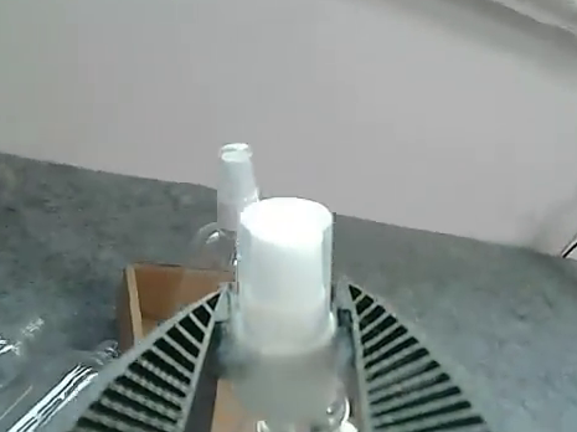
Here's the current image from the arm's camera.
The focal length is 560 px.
From the camera's point of view, which is nearer: the surface at 384,356 or the plain white wall at 253,36?
Options: the surface at 384,356 | the plain white wall at 253,36
Answer: the surface at 384,356
Range to the surface at 68,343?
Options: 13.9 inches | 25.3 inches
Answer: 13.9 inches
If you measured straight from the plain white wall at 253,36 to the surface at 307,421 with a ruler, what would you get?
Options: 8.2 inches | 11.8 inches | 5.7 inches | 16.9 inches
Answer: 16.9 inches
Tell me which of the surface at 170,407 and the surface at 258,389 is more distant from the lens.
Options: the surface at 170,407 | the surface at 258,389
Answer: the surface at 258,389
what depth is the surface at 242,32 at
Options: 35.2 inches | 63.6 inches | 10.8 inches | 19.5 inches
Answer: 19.5 inches
Which one is farther, camera-wise: the surface at 307,421 or the surface at 529,87?
Options: the surface at 529,87 | the surface at 307,421
Answer: the surface at 529,87
